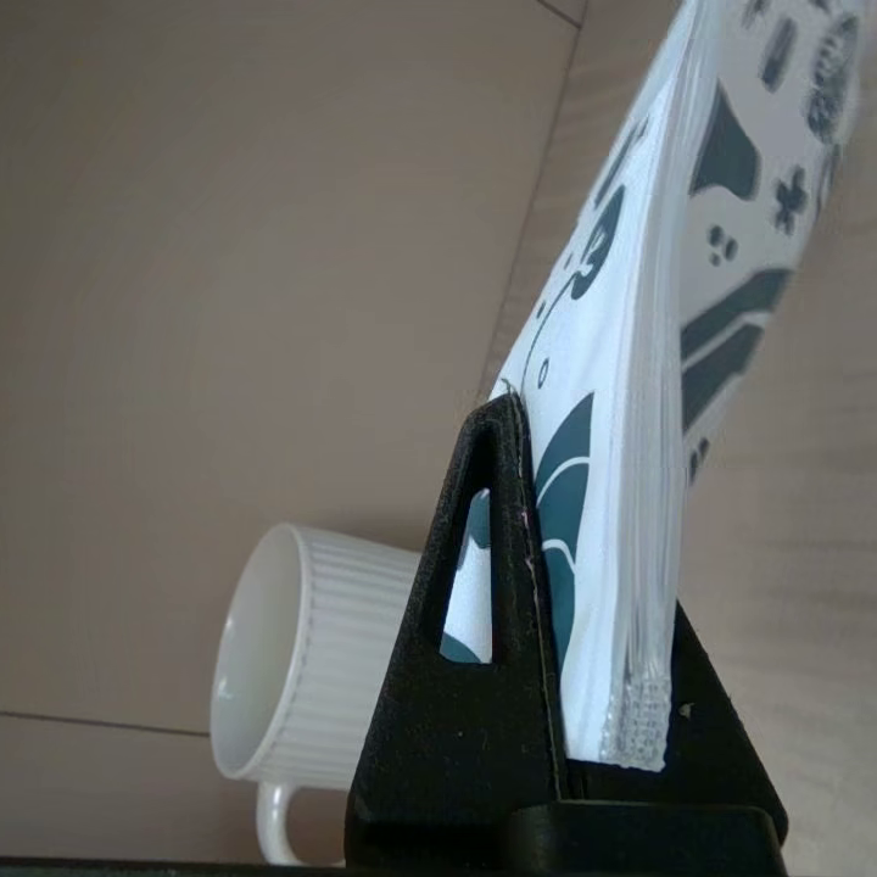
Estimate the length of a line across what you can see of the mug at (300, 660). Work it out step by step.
Real size ≈ 10.3 cm
Opposite edges: (255, 816), (338, 535)
Size in pixels = √((338 - 255)² + (816 - 535)²) = 293 px
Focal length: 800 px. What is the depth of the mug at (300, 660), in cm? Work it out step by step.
Depth = focal length × real size / size in pixels = 800 × 10.3 / 293 = 28.1 cm
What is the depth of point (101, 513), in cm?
33.9
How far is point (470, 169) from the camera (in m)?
0.401
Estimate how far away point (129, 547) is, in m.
0.346
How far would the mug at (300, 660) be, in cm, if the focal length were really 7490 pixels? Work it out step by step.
Depth = focal length × real size / size in pixels = 7490 × 10.3 / 293 = 263.3 cm
